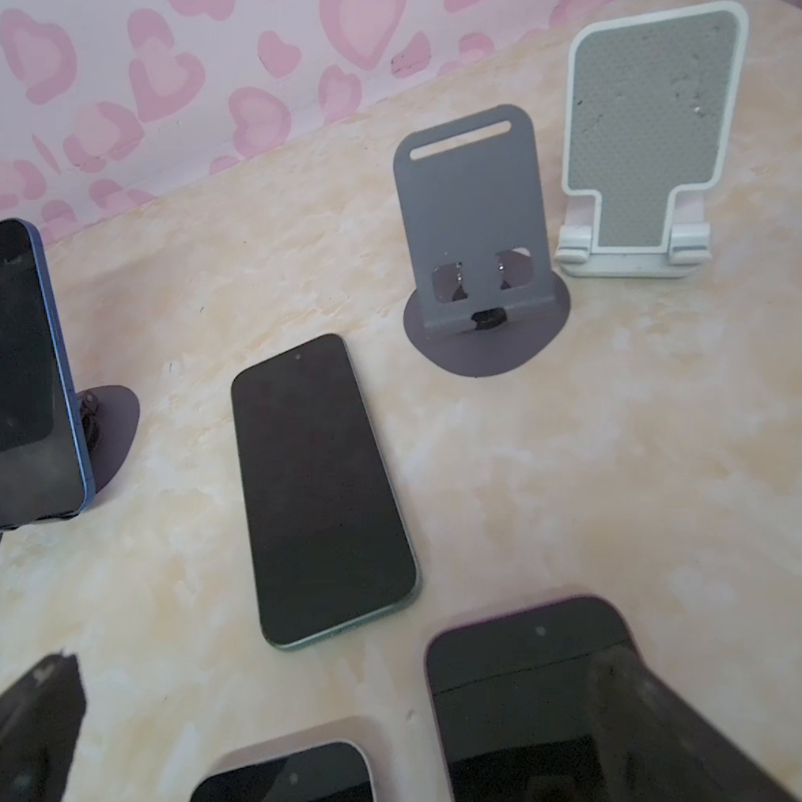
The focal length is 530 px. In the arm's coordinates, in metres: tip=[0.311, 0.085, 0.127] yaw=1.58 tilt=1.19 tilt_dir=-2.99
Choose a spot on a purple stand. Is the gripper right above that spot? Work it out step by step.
Purple stand: at (111, 422)
Where the gripper would land: (439, 763)
Gap right in the image ≈ -0.181 m
Gap up in the image ≈ 0.176 m
Image right, in the arm's axes = (cos(yaw), sin(yaw)) = (cos(1.58), sin(1.58)) = (-0.009, 1.000)
Image up, in the arm's axes = (-sin(yaw), cos(yaw)) = (-1.000, -0.009)
Move = gap right · image right + gap up · image up = -0.181 · (-0.009, 1.000) + 0.176 · (-1.000, -0.009) = (-0.174, -0.183) m
New position = tip + move = (0.311, 0.085) + (-0.174, -0.183) = (0.137, -0.098) m
Distance to move = √((-0.174)² + (-0.183)²) = 0.253 m
Lined up (within 0.02 m)? 0.253 ≥ 0.02, so no
